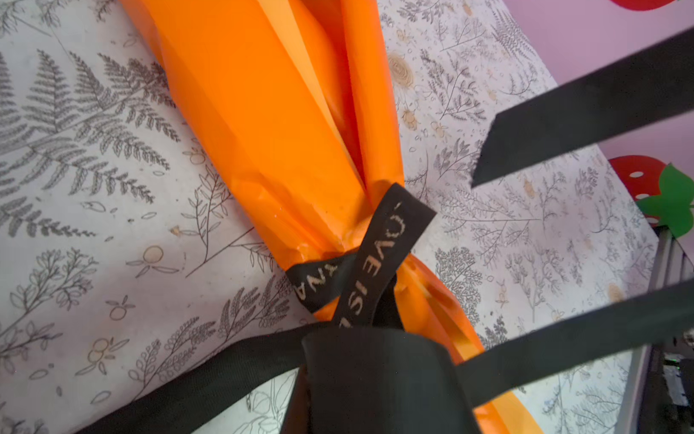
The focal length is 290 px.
> Tell me the distance from the viewpoint to pixel (489,336). Tell me briefly.
239 mm, roughly.
> Depth to pixel (117,278), please. Tell me briefly.
Its depth is about 121 mm.
> Please report the distance between the lens and pixel (151,272). Tell me briefly.
129 mm, roughly.
> In this picture, how far from the camera is pixel (634,206)? Tell me briefly.
Around 511 mm.
> Who's closer to the camera, pixel (421,268) or pixel (437,63)? Tell me briefly.
Pixel (421,268) is closer to the camera.
